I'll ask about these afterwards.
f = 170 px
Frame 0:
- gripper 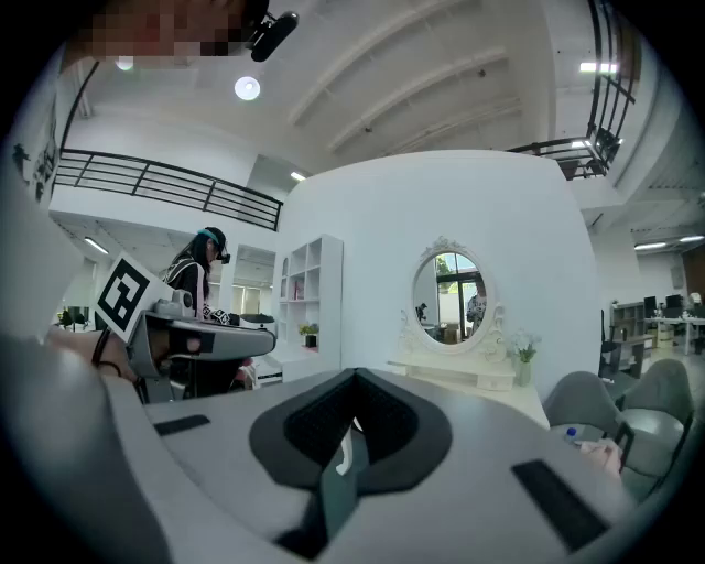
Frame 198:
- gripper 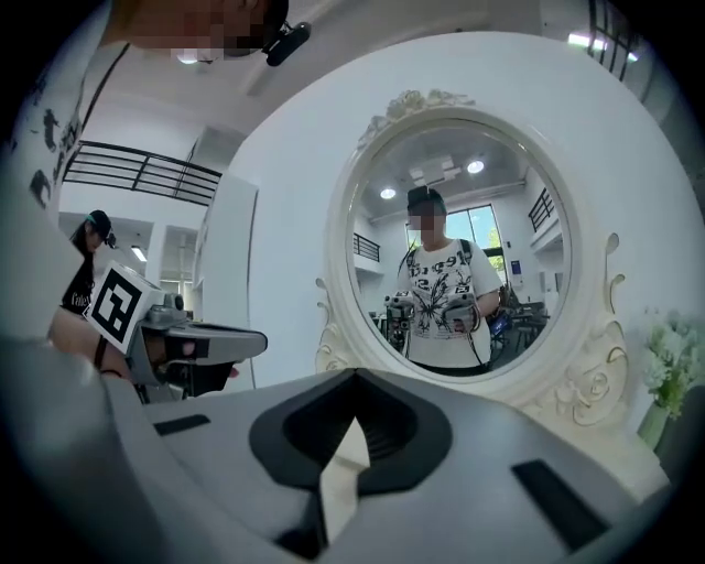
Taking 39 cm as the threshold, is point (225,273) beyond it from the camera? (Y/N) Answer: Y
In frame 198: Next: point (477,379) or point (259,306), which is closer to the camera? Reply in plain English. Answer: That would be point (477,379).
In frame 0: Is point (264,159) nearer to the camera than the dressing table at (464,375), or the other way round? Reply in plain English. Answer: The dressing table at (464,375), it seems.
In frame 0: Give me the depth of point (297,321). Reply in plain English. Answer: Roughly 186 cm from the viewpoint.
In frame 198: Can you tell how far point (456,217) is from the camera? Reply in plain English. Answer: That's 28 cm.
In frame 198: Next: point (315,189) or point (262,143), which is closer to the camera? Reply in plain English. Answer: Looks like point (315,189).
